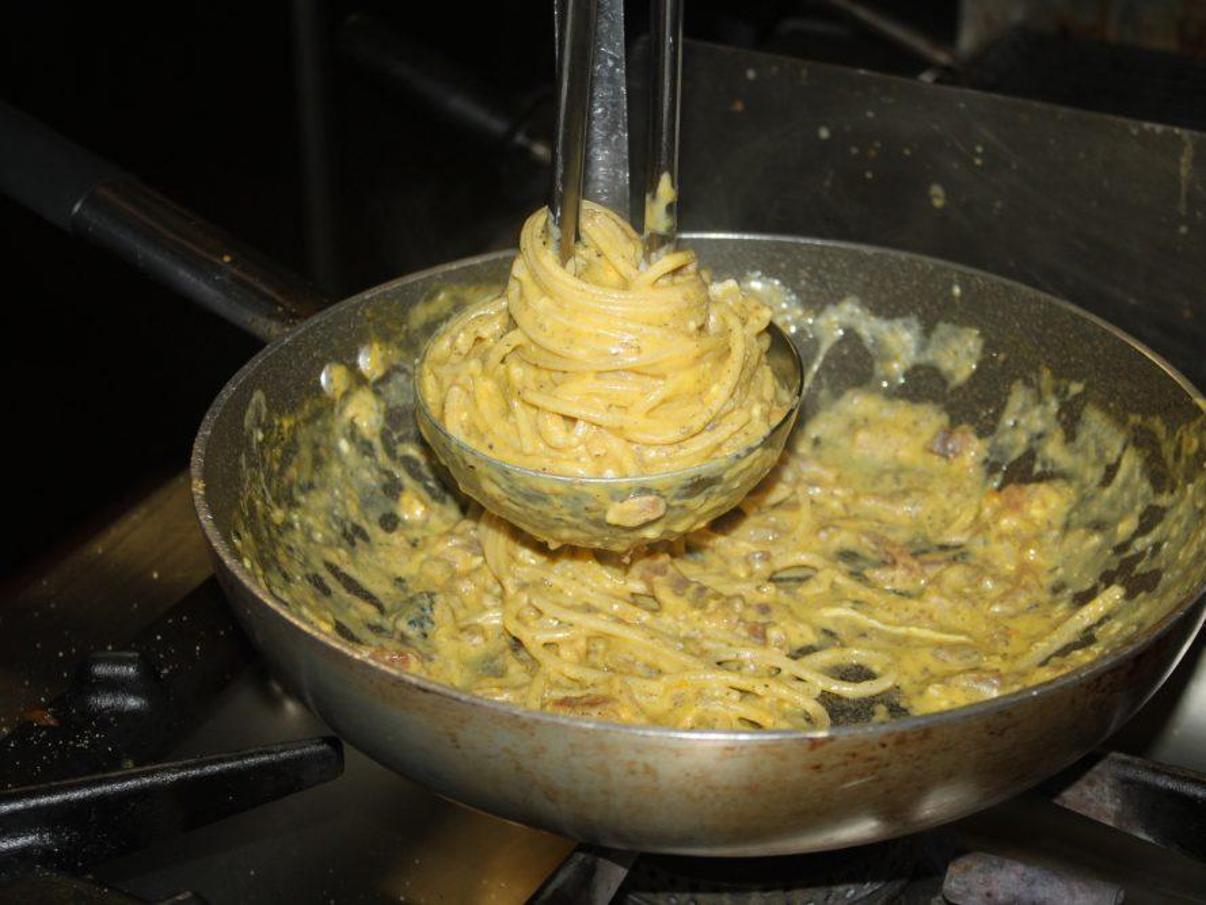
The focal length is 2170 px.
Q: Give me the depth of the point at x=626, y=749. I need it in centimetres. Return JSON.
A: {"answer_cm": 47.5}
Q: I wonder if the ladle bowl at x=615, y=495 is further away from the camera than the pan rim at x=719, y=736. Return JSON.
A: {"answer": true}
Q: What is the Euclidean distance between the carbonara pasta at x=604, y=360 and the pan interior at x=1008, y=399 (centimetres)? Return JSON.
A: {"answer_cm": 16.2}
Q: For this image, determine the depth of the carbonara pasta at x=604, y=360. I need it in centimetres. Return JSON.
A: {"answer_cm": 57.9}
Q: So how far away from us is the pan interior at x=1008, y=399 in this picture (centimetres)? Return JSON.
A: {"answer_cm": 68.3}
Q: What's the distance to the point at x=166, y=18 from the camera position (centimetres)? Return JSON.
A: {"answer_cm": 83.5}
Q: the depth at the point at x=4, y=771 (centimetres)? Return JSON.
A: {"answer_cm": 55.6}
